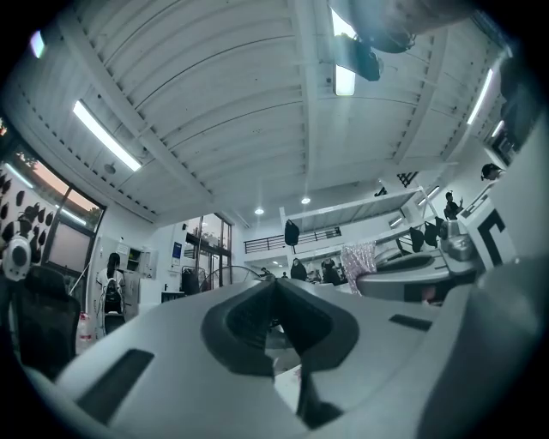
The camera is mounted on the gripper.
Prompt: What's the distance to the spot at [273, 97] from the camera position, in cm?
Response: 108.1 cm from the camera.

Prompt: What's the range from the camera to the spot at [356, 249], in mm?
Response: About 147 mm from the camera.

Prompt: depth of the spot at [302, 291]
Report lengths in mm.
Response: Looks like 81 mm.

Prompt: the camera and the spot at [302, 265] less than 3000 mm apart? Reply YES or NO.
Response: YES

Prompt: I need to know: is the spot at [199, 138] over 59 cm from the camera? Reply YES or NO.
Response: YES

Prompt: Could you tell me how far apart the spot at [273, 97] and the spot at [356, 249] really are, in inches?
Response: They're about 63.4 in apart.

